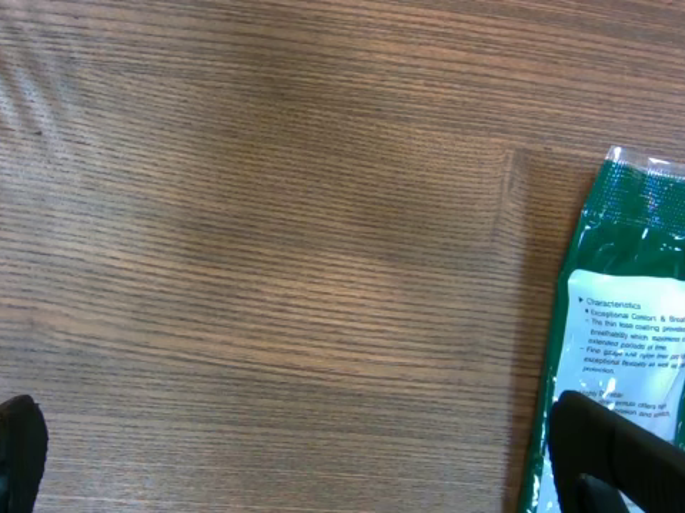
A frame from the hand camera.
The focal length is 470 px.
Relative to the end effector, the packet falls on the right.
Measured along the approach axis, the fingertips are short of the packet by 8.3 centimeters.
